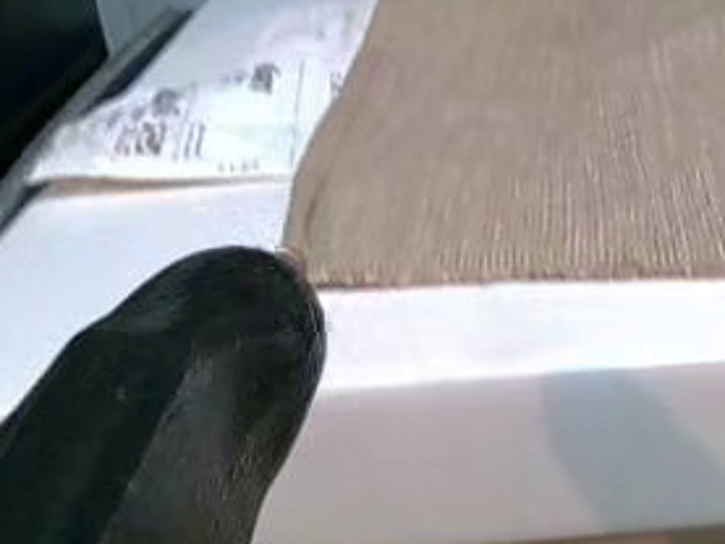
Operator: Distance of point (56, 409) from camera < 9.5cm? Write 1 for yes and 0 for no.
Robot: 1
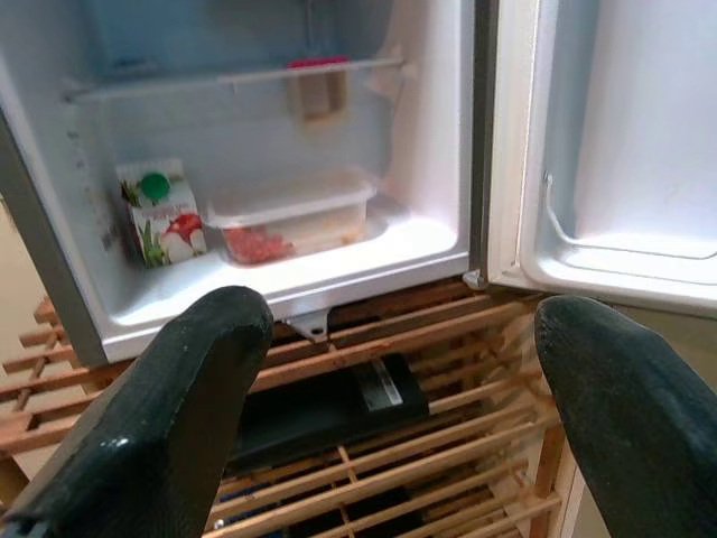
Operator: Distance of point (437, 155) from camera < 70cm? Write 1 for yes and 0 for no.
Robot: 1
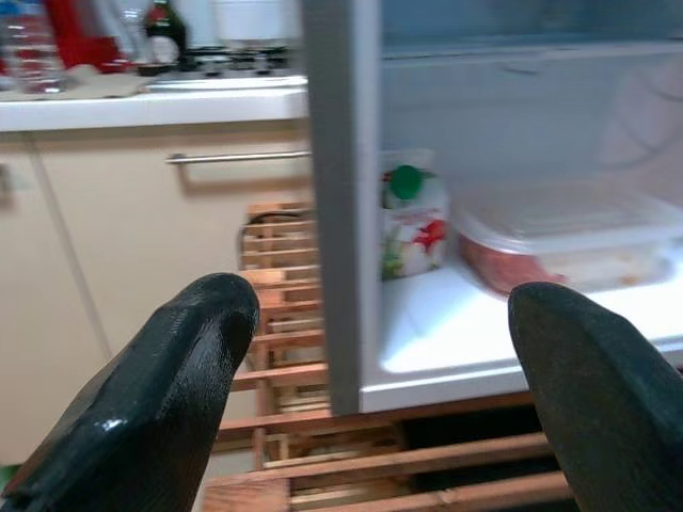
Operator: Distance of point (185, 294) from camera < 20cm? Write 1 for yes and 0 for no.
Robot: 1
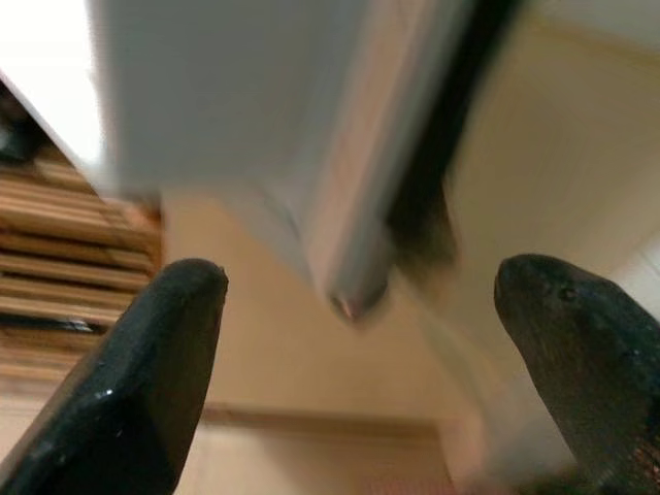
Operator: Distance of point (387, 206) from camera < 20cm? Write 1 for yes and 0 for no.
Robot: 1
